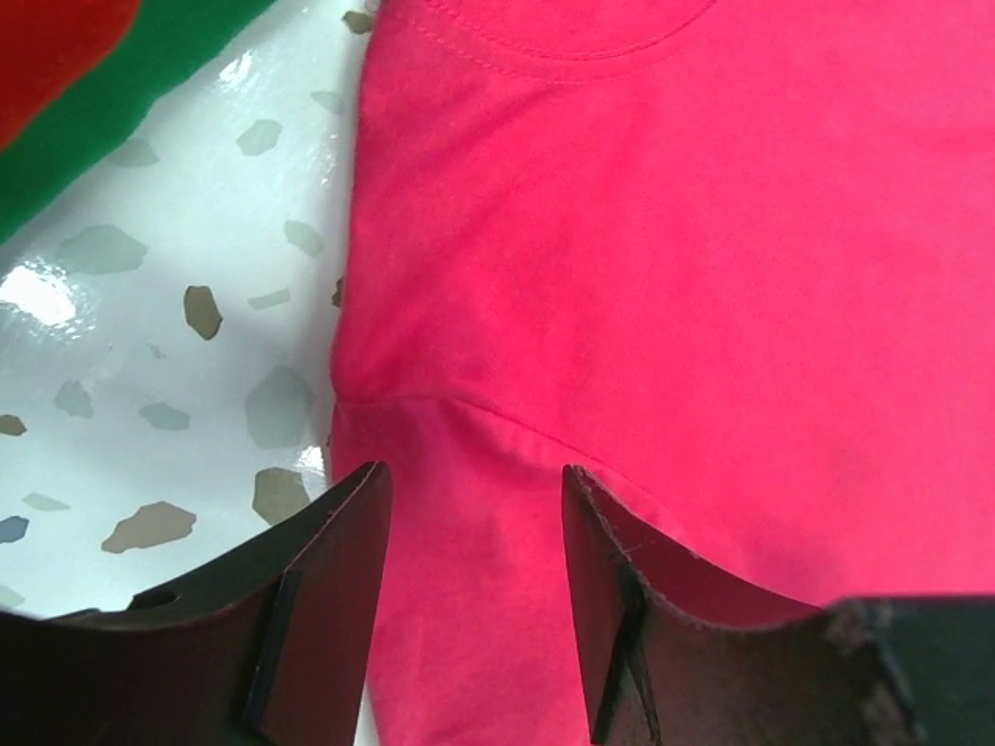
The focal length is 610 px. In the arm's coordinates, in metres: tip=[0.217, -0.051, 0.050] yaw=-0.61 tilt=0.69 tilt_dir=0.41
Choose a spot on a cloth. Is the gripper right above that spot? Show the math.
Cloth: at (672, 249)
Where the gripper would land: (430, 430)
Error right in the image ~ 0.089 m
Error up in the image ~ 0.050 m
Image right, in the arm's axes = (cos(yaw), sin(yaw)) = (cos(-0.61), sin(-0.61)) = (0.820, -0.573)
Image up, in the arm's axes = (-sin(yaw), cos(yaw)) = (0.573, 0.820)
Move = error right * image right + error up * image up = 0.089 * (0.820, -0.573) + 0.050 * (0.573, 0.820) = (0.102, -0.010) m
New position = tip + move = (0.217, -0.051) + (0.102, -0.010) = (0.319, -0.061) m
Length of the move = sqrt(0.102**2 + (-0.010)**2) = 0.102 m
Lined up (within 0.02 m)? 0.102 >= 0.02, so no
